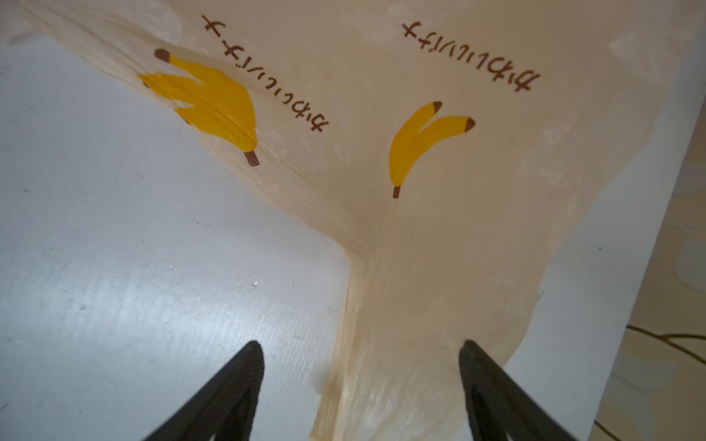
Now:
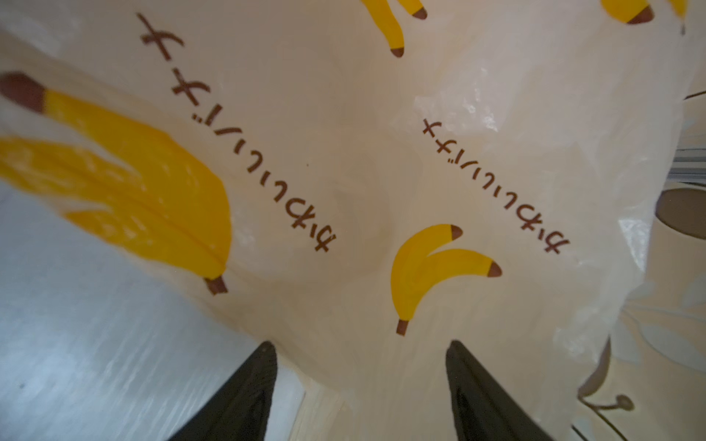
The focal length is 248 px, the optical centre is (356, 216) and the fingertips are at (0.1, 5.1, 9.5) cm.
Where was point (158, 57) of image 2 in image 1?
[214, 35]
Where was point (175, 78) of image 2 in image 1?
[224, 46]
